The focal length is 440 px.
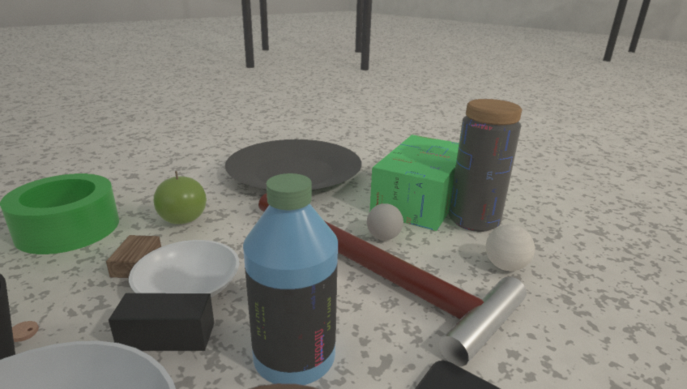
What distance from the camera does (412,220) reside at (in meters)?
0.56

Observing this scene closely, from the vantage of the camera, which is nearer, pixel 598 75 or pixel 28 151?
pixel 28 151

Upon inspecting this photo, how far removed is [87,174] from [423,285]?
434 millimetres

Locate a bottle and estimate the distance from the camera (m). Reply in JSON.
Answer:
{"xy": [292, 285], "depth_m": 0.293}

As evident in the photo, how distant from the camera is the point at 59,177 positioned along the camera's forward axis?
54.7 cm

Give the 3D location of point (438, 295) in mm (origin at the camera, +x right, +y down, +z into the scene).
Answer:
(87, 92, 405)

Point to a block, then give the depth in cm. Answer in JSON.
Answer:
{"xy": [130, 254], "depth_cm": 44.8}

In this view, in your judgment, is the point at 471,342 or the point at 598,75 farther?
the point at 598,75

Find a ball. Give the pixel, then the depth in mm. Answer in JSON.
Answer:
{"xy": [509, 247], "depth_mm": 448}

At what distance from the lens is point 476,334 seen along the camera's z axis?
0.36 m

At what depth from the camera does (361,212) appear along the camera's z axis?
0.58 metres

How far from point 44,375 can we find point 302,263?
0.610 feet

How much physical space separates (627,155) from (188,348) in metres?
0.81

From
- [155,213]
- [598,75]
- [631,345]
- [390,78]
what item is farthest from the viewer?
[598,75]

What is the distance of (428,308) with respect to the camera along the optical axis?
0.42 metres

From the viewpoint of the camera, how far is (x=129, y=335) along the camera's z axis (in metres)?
0.35

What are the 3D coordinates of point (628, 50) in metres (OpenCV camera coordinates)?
(1.305, -0.659, 2.031)

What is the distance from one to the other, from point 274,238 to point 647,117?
1.08 meters

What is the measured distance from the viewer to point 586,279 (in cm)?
46.4

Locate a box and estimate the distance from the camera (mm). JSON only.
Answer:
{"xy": [416, 180], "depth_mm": 531}

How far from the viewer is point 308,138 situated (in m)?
0.85
